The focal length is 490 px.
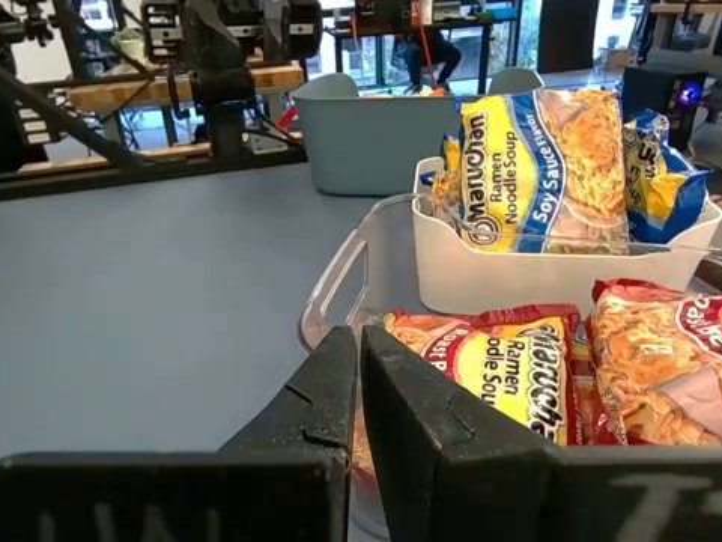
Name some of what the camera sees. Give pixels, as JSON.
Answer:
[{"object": "clear bin", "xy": [331, 286]}]

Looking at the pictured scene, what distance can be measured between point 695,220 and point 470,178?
14.1cm

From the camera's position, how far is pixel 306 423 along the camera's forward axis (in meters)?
0.064

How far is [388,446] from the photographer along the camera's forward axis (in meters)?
0.081

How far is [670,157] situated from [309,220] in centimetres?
29.2

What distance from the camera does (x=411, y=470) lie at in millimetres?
70

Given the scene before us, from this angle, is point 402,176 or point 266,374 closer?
point 266,374

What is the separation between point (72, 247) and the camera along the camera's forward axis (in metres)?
0.438

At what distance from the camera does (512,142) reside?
33.9 centimetres

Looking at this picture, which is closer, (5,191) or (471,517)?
(471,517)

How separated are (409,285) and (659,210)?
16.9cm

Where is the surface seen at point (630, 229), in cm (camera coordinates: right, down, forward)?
(18.0, -2.8, 34.4)

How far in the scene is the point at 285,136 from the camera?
668mm

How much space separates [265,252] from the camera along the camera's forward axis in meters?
0.420

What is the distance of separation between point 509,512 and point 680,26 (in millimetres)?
3766

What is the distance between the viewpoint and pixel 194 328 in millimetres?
331

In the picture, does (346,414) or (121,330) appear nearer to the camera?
(346,414)

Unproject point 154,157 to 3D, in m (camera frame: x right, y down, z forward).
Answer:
(-0.292, -0.160, 0.667)
